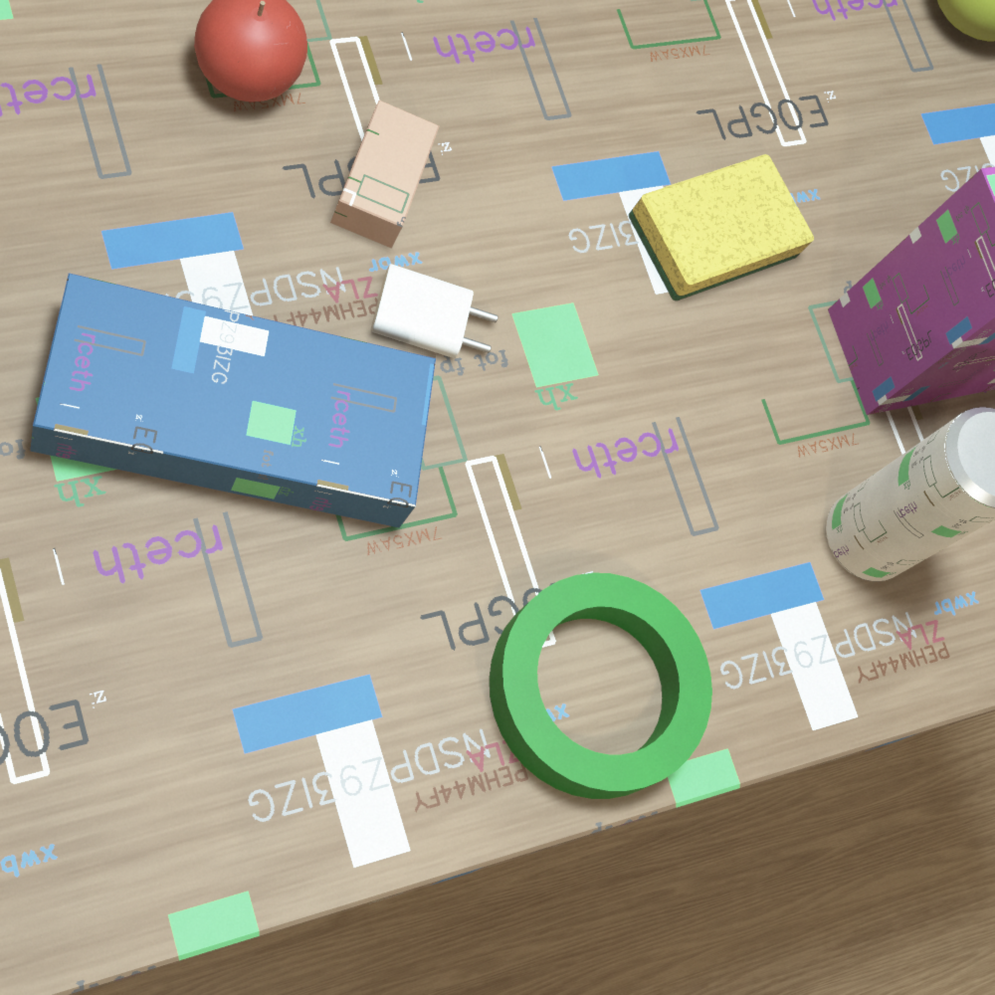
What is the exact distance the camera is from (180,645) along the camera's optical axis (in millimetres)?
806

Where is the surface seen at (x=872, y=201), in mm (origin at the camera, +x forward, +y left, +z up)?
(1019, -228, 180)

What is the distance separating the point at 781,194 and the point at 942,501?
23.5 centimetres

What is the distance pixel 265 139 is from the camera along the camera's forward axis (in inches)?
35.85

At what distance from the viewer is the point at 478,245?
3.044 feet

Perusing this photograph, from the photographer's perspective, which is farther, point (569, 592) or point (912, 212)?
point (912, 212)

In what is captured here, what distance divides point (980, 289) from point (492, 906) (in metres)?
0.92

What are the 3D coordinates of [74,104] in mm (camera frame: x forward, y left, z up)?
(884, 224, 208)

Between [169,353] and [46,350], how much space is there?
0.224ft

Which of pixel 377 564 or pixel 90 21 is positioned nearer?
pixel 377 564

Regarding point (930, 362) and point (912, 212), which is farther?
point (912, 212)

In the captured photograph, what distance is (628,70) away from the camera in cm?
99.8

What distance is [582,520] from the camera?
89.0cm

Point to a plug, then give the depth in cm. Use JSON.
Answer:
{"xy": [426, 312], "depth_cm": 88.8}

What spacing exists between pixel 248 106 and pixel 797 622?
411mm

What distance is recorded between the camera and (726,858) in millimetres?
1673

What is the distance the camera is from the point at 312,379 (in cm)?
83.3

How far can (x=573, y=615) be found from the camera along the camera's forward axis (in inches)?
33.66
